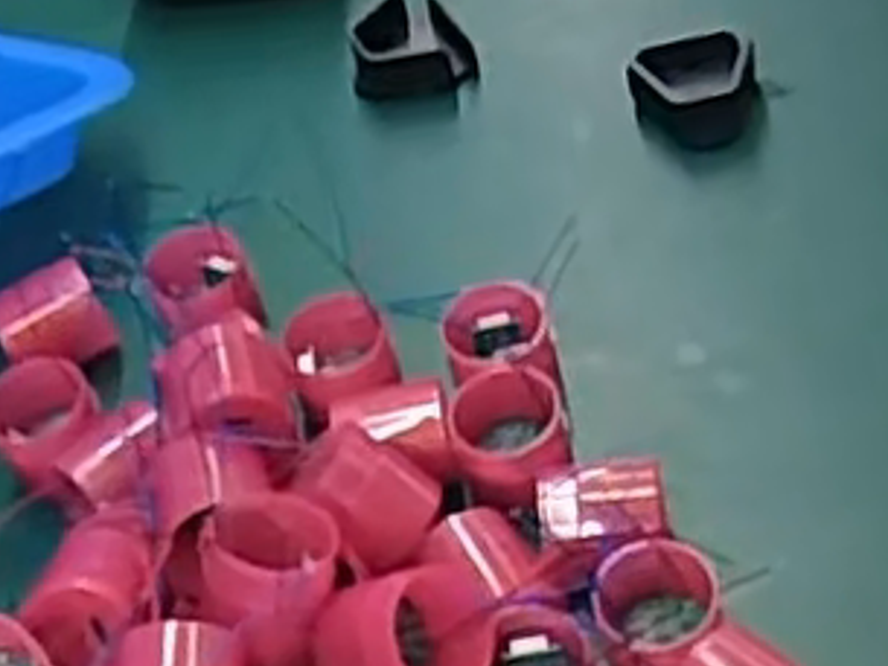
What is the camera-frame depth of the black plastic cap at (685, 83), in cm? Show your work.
Edge pixels: (628, 88), (761, 89)
Actual span across the line of sight: about 4.1 cm
Span in the image = sqrt((761 - 628)^2 + (89 - 88)^2) = 133 px
Focal length: about 1800 px
Distance = focal length * actual span / span in the image = 1800 * 4.1 / 133 = 55.5 cm
